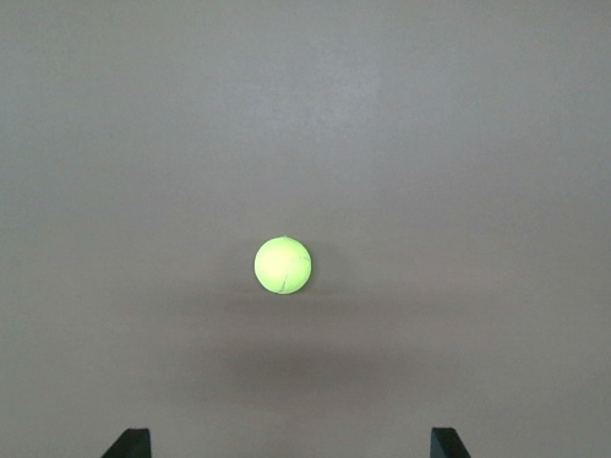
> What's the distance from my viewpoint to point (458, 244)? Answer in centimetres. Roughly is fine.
57 centimetres
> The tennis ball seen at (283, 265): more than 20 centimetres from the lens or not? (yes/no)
Yes
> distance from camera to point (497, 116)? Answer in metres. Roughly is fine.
0.55 metres
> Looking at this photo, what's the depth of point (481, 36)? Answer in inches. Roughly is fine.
21 inches
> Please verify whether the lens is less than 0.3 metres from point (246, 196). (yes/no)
No
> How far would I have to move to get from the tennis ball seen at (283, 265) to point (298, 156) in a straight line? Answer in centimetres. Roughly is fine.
13 centimetres
